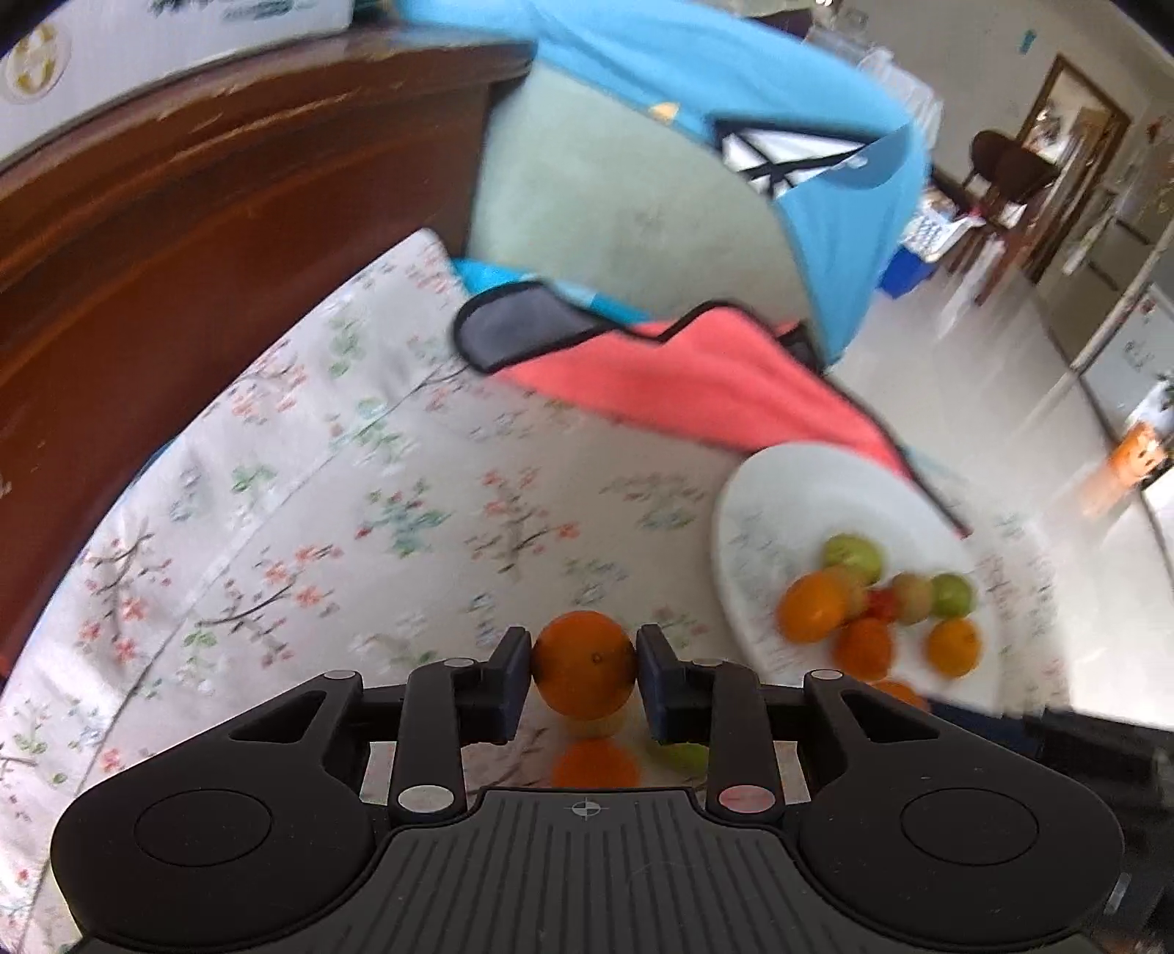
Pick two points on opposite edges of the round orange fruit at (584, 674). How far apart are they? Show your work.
Actual span ~ 3.0 cm
Endpoints: (584, 610), (584, 720)
Span in the image = 720 - 610 = 110 px
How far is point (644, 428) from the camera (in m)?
0.319
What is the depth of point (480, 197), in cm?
38.7
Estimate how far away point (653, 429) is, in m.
0.320
